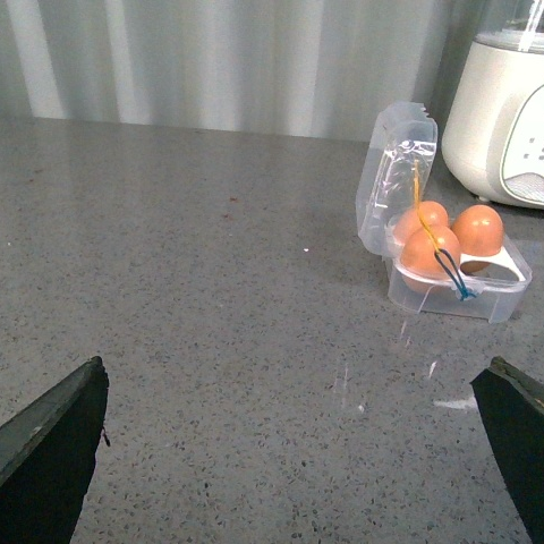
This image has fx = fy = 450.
The gripper's remaining advance to be level with the egg at pixel [434, 212] is 25.7 centimeters.
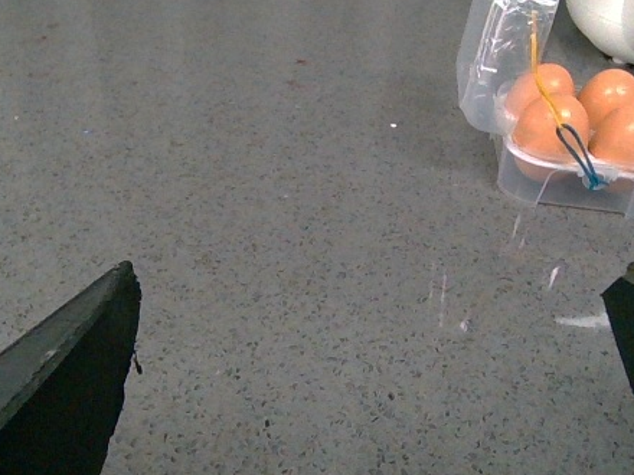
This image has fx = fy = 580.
The gripper's remaining advance to be level with the egg at pixel [631, 138] is 20.5 centimeters.
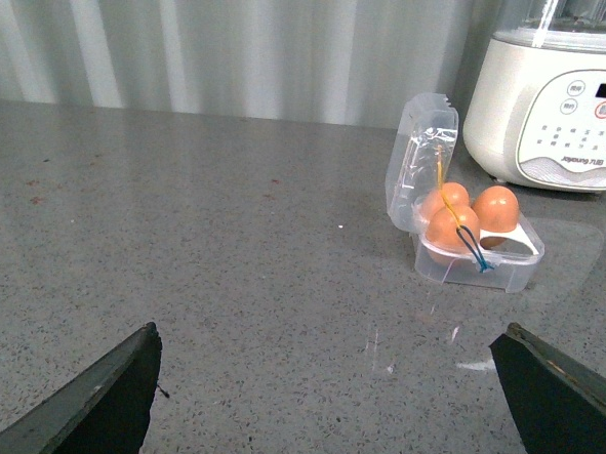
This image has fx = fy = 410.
The gripper's remaining advance to be level with the egg at pixel [494, 207] is 24.9 centimeters.
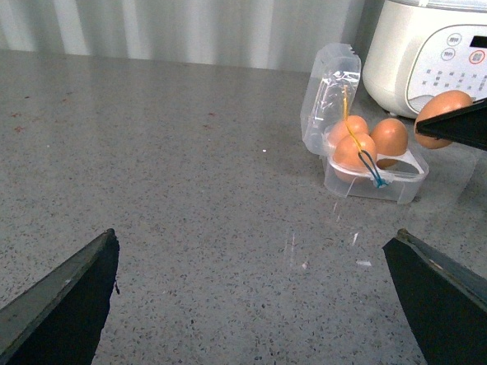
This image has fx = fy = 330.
The gripper's remaining advance to be level with the egg at pixel [451, 100] is 17.9 centimeters.
